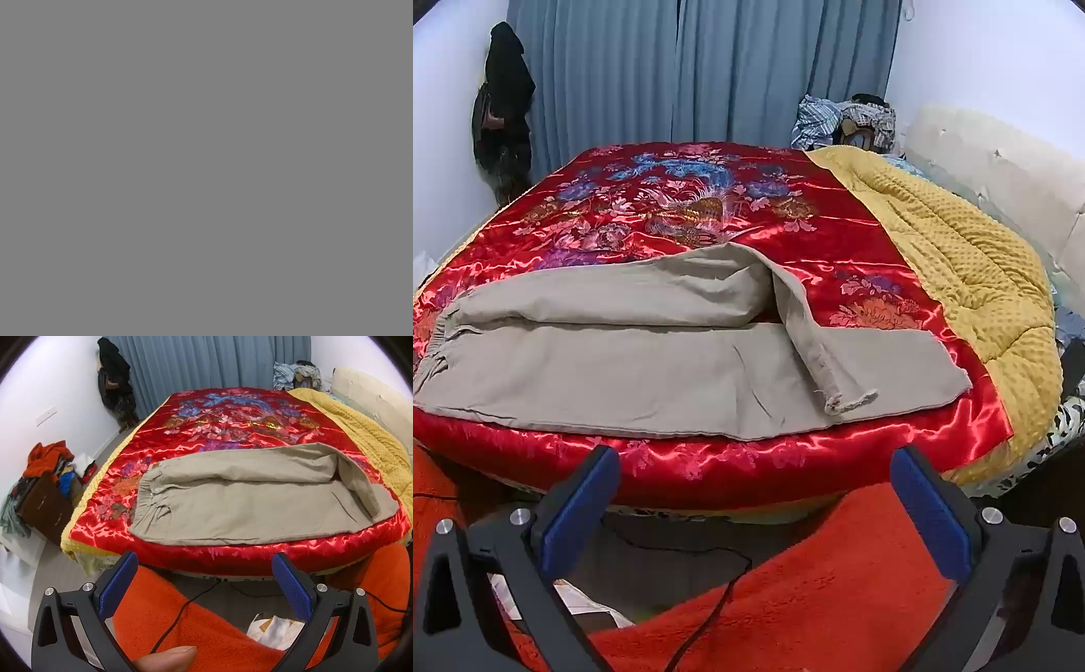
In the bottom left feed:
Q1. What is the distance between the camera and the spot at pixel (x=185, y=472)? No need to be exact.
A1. Approx. 43 cm

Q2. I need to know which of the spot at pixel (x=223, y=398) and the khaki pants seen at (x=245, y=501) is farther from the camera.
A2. The spot at pixel (x=223, y=398)

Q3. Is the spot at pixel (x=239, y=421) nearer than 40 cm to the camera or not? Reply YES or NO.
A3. NO

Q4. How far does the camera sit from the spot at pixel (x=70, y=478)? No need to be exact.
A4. Approx. 110 cm

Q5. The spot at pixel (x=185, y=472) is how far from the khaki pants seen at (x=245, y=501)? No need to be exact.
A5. Approx. 18 cm

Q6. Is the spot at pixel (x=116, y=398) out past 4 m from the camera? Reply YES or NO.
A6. NO

